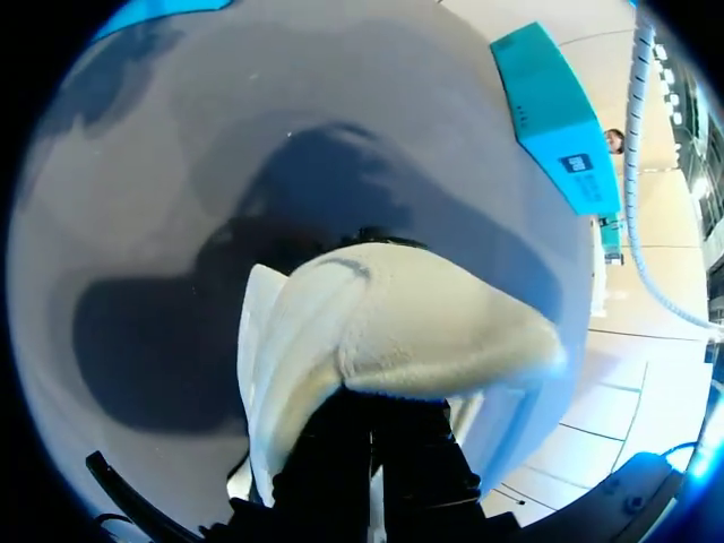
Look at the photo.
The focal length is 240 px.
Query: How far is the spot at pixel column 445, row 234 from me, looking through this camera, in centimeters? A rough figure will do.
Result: It's about 18cm away.
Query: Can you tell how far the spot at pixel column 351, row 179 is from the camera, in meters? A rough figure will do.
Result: It's 0.14m away.
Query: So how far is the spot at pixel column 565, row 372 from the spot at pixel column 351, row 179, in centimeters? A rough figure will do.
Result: Close to 66cm.
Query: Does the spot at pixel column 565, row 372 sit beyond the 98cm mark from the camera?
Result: No
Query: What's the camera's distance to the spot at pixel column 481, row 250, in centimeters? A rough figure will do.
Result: I'd estimate 21cm.
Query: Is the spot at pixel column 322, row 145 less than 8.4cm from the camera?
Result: No
